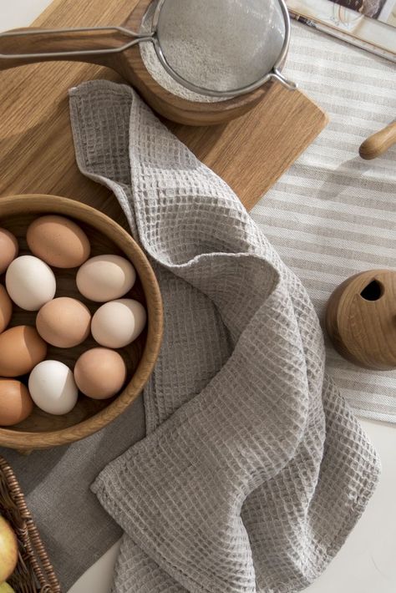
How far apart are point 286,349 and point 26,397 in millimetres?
262

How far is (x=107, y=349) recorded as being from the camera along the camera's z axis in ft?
1.97

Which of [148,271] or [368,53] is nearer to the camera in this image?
[148,271]

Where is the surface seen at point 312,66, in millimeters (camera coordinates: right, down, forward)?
(137, -277, 750)

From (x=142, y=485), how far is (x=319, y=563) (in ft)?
0.74

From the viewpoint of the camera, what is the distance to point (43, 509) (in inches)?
27.1

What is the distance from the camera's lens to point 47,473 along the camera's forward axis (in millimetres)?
687

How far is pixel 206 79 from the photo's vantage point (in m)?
0.57

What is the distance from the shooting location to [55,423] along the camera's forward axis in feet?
2.00

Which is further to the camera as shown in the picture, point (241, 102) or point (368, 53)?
point (368, 53)

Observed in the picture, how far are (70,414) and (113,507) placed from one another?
14cm

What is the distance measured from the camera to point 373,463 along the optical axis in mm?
707

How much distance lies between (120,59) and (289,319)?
0.30m

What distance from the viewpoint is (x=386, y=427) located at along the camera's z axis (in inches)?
29.6

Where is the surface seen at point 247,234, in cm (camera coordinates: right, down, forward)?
(5, -6, 64)

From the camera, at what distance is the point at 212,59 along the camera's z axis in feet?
1.86

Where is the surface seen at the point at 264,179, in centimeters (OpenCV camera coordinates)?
(7, -13, 69)

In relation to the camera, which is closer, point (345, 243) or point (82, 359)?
point (82, 359)

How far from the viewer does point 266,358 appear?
2.12 ft

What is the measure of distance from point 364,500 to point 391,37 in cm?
55

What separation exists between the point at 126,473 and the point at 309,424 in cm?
21
